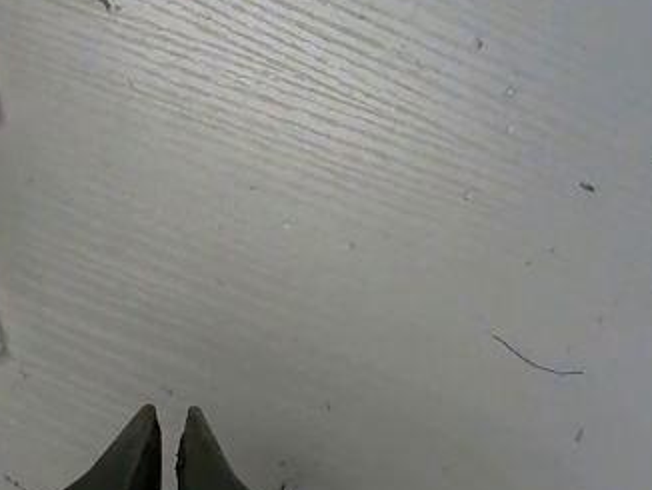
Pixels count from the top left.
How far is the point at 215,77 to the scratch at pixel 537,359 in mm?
127
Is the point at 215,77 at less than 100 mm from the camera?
No
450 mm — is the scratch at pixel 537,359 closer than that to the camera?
Yes
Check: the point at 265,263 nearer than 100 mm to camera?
No
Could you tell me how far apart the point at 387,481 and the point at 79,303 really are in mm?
111
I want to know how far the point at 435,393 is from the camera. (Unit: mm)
242
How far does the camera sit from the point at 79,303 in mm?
236
